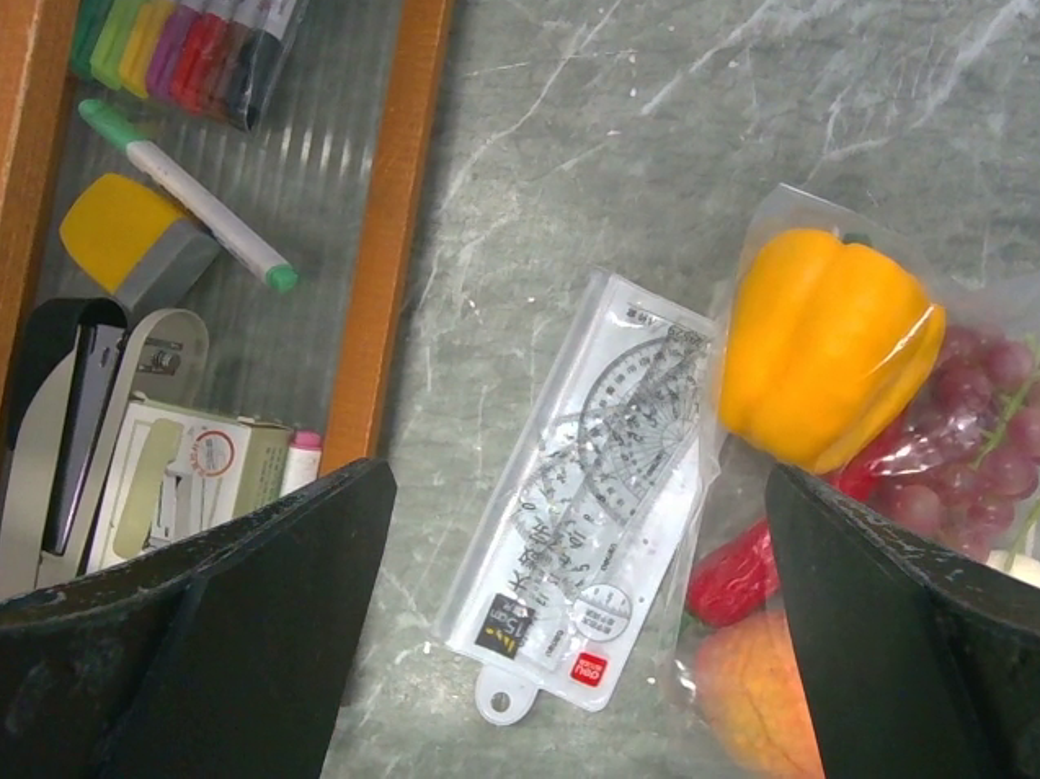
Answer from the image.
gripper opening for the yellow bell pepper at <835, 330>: 0.07 m
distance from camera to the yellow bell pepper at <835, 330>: 0.24 m
